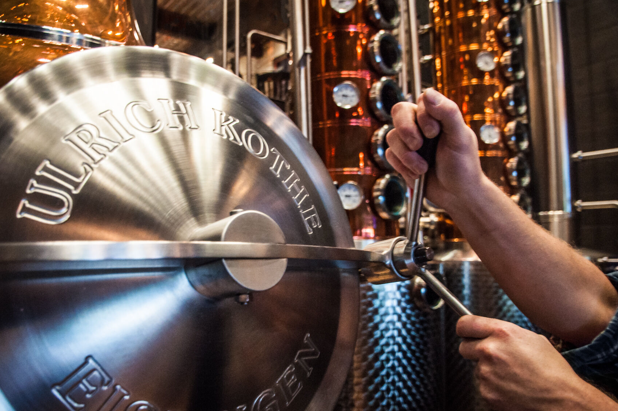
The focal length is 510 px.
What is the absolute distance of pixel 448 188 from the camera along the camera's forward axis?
1.21 m

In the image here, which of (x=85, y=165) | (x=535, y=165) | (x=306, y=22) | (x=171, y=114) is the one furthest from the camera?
(x=535, y=165)

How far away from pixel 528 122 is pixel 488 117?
369 mm

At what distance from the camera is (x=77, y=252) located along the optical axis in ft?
1.28

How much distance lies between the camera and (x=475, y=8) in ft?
10.1

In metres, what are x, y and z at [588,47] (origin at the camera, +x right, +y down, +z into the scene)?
(2.34, -1.32, 4.32)

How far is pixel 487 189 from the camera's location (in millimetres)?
1197

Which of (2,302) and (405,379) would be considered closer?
(2,302)

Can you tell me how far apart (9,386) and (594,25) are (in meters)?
4.95

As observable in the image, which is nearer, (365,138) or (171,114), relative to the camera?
(171,114)

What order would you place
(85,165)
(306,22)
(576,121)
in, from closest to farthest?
1. (85,165)
2. (306,22)
3. (576,121)

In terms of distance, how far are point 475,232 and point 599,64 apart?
378cm

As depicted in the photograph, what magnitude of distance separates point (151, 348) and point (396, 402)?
1.48m

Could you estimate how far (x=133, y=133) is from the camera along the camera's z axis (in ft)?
1.73

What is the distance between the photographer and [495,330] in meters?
0.79

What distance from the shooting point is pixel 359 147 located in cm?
204

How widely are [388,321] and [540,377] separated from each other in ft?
3.15

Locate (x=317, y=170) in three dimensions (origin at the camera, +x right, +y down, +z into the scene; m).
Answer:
(0.01, -0.05, 0.72)

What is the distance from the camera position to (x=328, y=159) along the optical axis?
2.02 meters

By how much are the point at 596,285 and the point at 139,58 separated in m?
1.21

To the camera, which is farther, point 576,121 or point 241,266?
point 576,121

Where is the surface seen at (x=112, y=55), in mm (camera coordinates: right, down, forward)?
(-205, -157, 530)

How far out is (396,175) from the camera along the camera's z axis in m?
2.05
